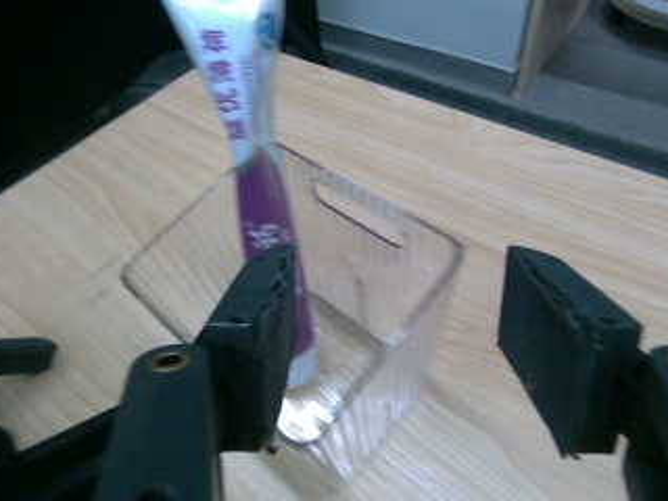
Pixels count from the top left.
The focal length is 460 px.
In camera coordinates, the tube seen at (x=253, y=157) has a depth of 17.6 centimeters.
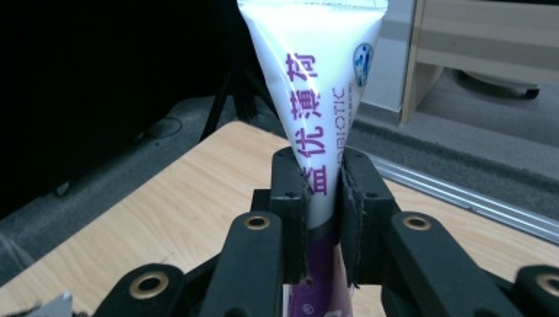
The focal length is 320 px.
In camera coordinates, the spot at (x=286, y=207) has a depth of 7.6 centimeters.
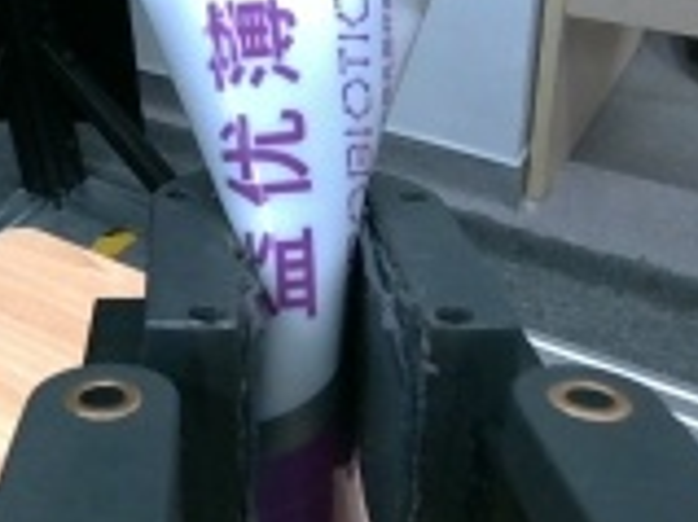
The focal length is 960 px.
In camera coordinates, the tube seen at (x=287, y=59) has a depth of 8.2 centimeters.
